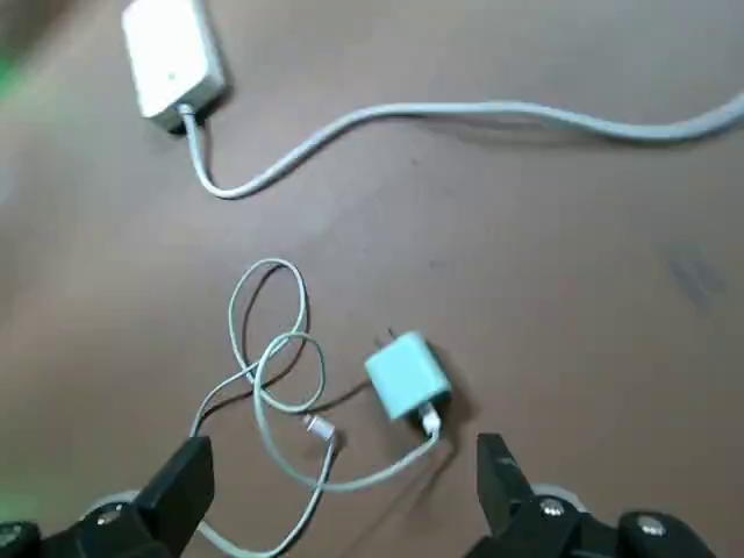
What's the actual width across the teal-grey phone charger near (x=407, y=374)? I'd estimate 1.7 in.
